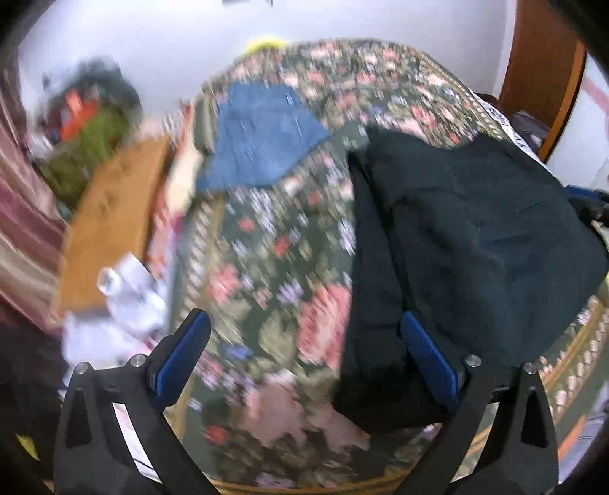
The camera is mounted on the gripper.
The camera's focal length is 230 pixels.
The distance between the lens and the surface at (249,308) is 21.4 cm.
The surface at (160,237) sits 41.1 cm from the camera.
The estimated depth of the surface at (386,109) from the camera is 31.9 cm.
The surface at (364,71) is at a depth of 49.5 cm.
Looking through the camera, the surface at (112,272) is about 31.6 cm away.
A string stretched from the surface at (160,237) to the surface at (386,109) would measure 48.3 cm.
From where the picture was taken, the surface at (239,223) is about 33.6 cm away.
